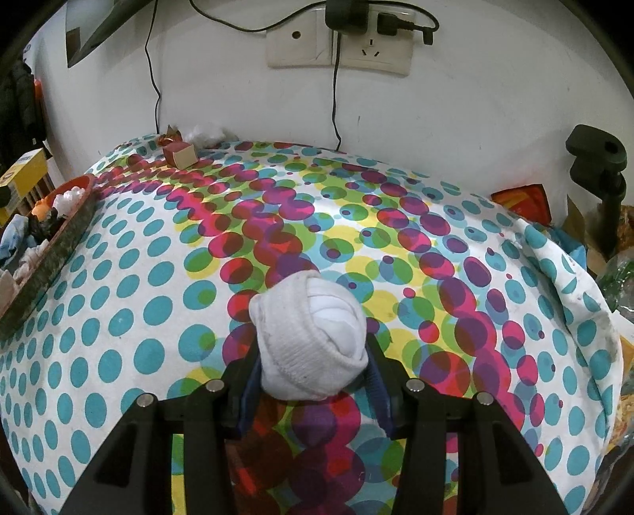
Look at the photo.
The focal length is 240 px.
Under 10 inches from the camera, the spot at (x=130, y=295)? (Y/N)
Y.

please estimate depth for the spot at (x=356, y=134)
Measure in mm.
Around 286 millimeters.

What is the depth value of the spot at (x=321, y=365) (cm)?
Around 8.8 centimeters.

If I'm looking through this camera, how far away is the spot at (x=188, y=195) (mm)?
Around 228 millimeters.

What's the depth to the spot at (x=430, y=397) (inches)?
Around 2.6 inches.

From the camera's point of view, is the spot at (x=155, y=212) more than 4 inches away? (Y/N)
Y.

